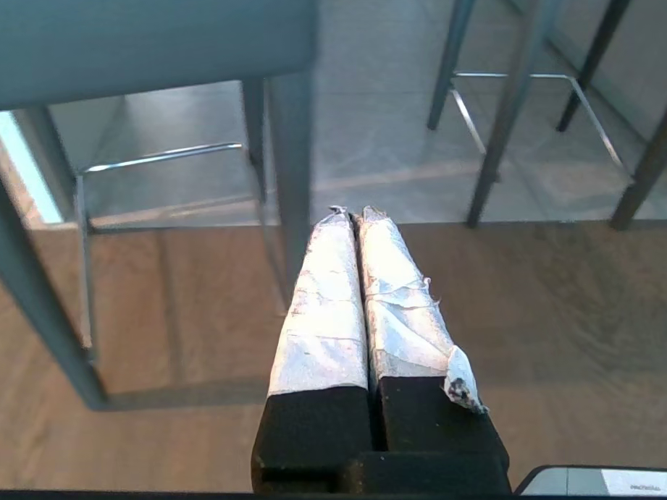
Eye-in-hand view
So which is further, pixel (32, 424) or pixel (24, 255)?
pixel (32, 424)

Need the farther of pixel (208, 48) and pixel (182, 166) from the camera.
pixel (182, 166)

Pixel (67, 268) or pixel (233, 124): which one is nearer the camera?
pixel (67, 268)

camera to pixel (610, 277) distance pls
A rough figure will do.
99 centimetres

